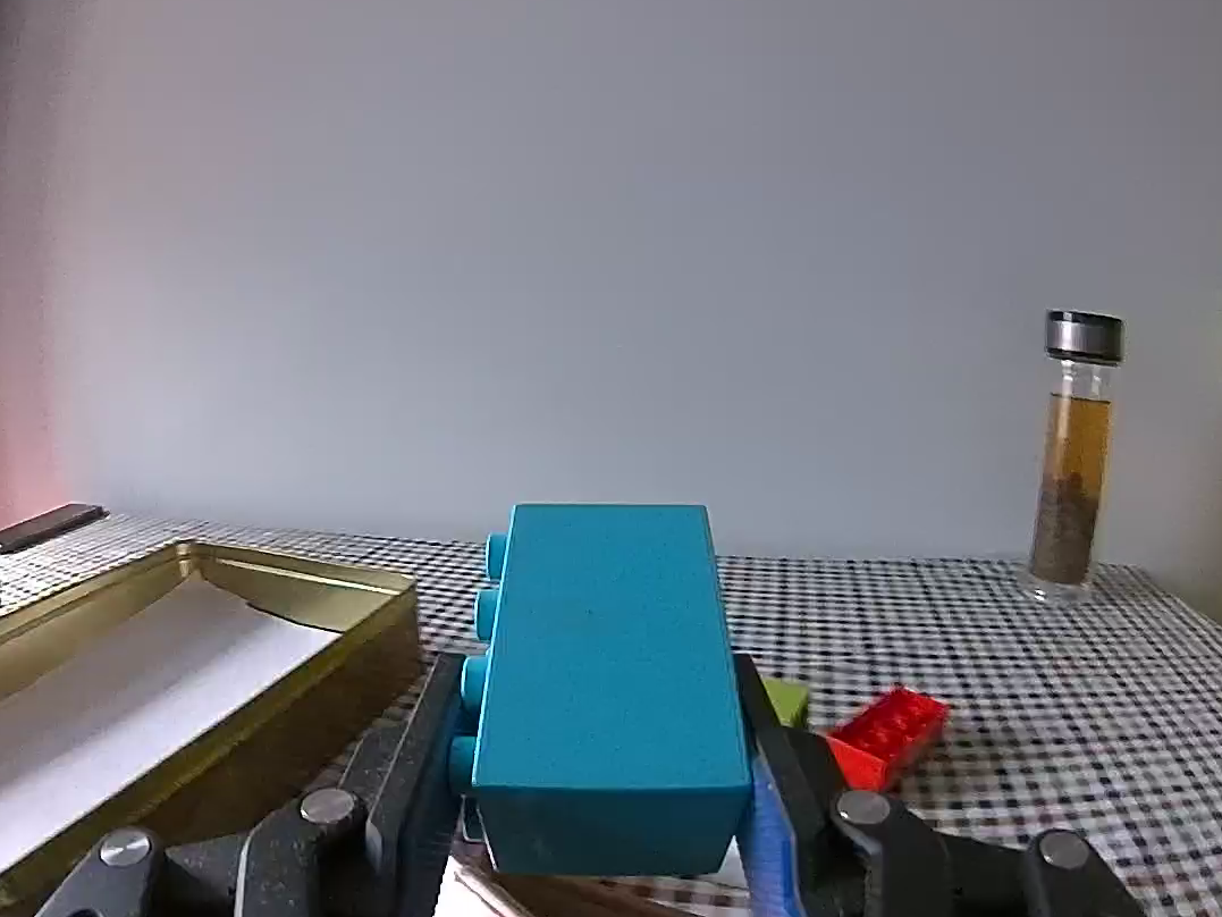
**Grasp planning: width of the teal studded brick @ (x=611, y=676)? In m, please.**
0.037 m.

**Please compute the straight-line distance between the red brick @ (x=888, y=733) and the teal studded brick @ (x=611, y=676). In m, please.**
0.225 m.

